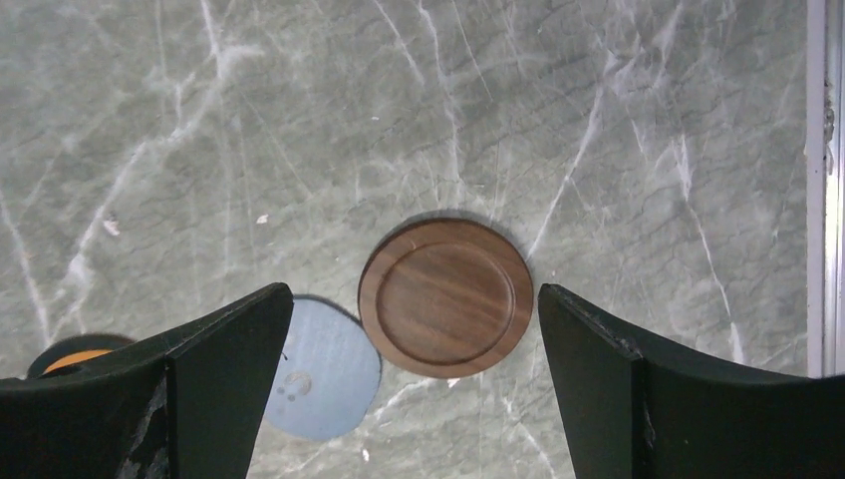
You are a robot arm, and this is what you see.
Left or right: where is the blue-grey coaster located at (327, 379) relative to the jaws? Left
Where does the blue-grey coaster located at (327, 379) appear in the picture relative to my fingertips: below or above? Below
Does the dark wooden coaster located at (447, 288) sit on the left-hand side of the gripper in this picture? No
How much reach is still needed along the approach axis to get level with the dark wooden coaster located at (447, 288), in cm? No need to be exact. Around 4 cm
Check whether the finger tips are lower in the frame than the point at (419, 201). Yes
